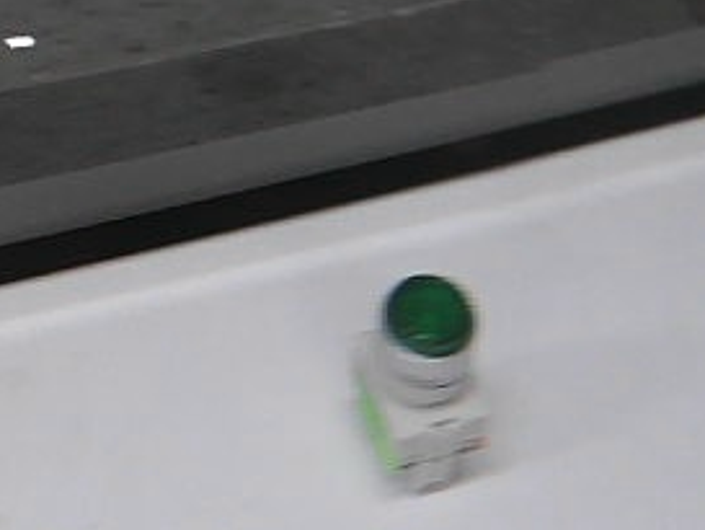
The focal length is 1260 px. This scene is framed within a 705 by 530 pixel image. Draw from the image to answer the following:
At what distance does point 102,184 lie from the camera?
1.308 feet

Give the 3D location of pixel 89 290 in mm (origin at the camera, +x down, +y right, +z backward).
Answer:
(9, -88, -420)

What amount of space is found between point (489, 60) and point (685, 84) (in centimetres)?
11.7

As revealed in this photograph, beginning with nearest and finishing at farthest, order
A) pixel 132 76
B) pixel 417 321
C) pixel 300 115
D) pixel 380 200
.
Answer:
pixel 417 321
pixel 132 76
pixel 300 115
pixel 380 200

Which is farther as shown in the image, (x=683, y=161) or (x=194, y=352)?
(x=683, y=161)

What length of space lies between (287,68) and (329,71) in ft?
0.046

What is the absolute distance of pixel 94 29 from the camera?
0.360m

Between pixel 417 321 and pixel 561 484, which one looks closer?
pixel 417 321

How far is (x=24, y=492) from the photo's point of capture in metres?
0.376

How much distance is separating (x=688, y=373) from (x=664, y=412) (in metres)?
0.018

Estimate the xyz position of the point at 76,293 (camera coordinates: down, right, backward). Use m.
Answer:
(0.009, -0.092, -0.419)

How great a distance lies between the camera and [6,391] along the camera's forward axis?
0.395m

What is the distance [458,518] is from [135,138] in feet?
0.494

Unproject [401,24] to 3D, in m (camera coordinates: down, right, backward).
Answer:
(-0.071, 0.014, -0.380)

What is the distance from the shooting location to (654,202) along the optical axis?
46.8 cm

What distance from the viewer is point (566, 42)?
0.415 meters

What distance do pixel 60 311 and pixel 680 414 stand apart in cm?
20.5

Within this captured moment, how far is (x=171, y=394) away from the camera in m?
0.400

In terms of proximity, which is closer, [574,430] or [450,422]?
[450,422]

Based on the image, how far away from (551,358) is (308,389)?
8.3 centimetres

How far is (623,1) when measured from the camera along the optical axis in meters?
0.411

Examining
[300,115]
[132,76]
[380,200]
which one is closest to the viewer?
[132,76]

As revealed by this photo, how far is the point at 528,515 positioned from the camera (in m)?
0.389
